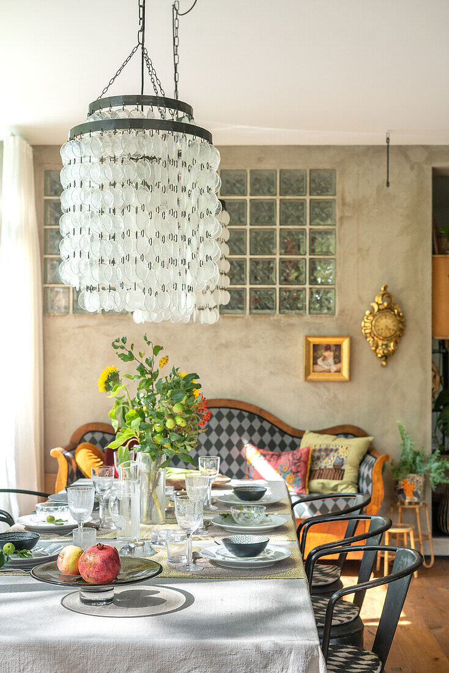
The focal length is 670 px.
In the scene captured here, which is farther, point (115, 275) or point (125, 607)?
point (115, 275)

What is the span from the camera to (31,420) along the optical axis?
4.82 meters

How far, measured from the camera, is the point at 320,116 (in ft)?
14.8

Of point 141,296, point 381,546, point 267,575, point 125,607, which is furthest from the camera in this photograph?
point 141,296

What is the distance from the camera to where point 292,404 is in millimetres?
5082

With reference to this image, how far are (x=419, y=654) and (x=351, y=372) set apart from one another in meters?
2.27

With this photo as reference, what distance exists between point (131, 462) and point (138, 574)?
21.1 inches

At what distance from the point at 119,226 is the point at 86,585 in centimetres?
121

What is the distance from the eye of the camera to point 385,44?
343cm

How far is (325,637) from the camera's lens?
1813 mm

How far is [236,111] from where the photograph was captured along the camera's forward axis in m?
4.45

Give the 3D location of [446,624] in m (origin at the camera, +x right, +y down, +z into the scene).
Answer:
(1.19, 1.54, 3.58)

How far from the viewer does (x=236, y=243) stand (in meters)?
5.16

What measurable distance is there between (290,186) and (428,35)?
1898mm

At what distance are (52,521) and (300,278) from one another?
325 centimetres

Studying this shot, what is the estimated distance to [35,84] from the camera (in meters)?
4.01

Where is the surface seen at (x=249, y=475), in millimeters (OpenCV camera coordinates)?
(174, 977, 4688)

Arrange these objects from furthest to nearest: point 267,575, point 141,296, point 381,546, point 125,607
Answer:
point 141,296, point 381,546, point 267,575, point 125,607

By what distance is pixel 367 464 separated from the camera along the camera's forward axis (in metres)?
4.55

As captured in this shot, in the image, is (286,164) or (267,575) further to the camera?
(286,164)

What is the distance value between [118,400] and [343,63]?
2373mm

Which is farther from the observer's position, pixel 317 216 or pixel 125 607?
pixel 317 216

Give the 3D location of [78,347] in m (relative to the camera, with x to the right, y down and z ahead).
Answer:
(-1.13, 0.09, 5.17)
